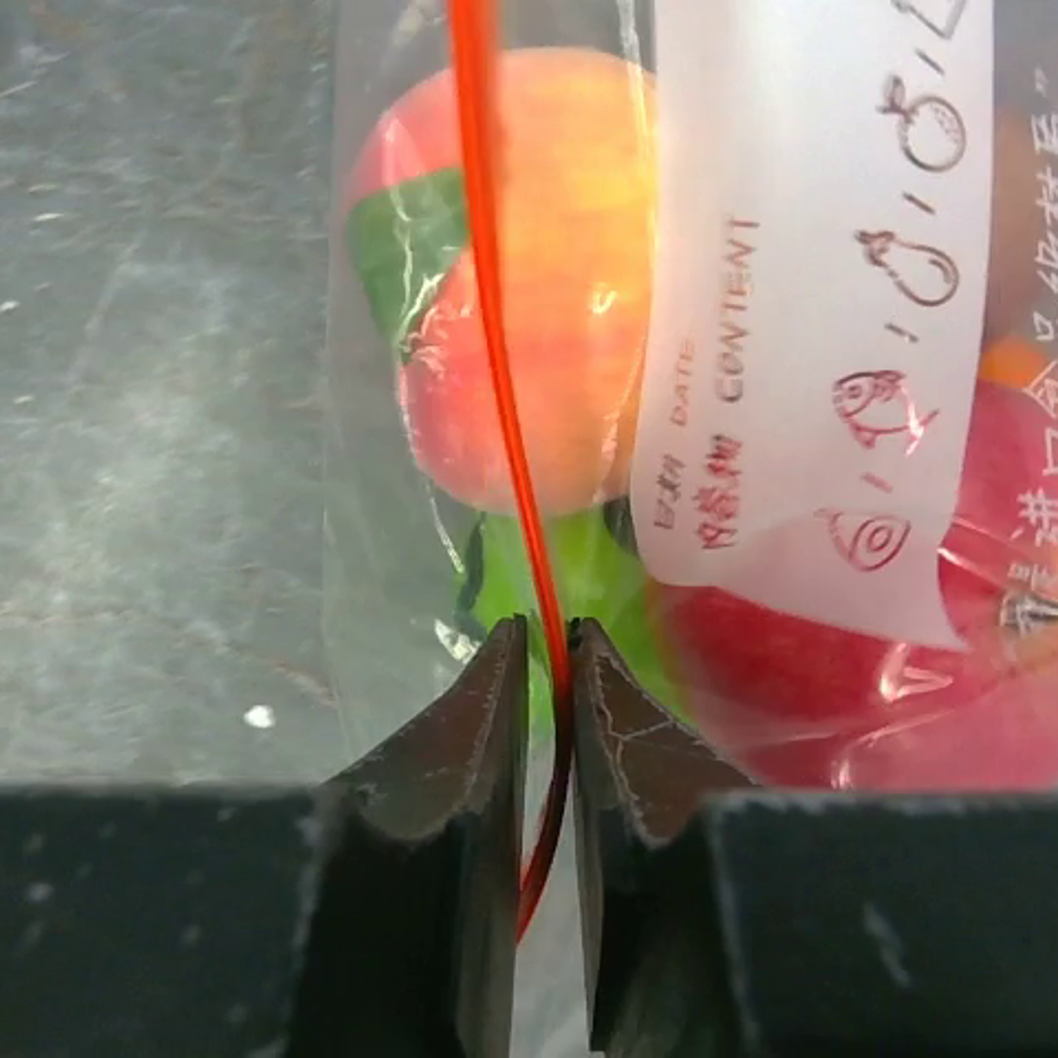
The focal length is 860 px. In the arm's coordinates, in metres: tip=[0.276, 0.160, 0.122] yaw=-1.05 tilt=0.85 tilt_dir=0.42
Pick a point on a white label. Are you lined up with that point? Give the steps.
White label: at (825, 122)
Where the gripper would land if it went straight down: (506, 570)
Error right in the picture ≈ 0.046 m
Error up in the picture ≈ 0.083 m
Picture right, in the arm's axes = (cos(yaw), sin(yaw)) = (cos(-1.05), sin(-1.05)) = (0.498, -0.867)
Picture up, in the arm's axes = (-sin(yaw), cos(yaw)) = (0.867, 0.498)
Move = error right × picture right + error up × picture up = 0.046 × (0.498, -0.867) + 0.083 × (0.867, 0.498) = (0.095, 0.001) m
Target = tip + move = (0.276, 0.160) + (0.095, 0.001) = (0.371, 0.161) m
Distance to move = √(0.095² + 0.001²) = 0.095 m
Lined up (within 0.02 m)? 0.095 ≥ 0.02, so no
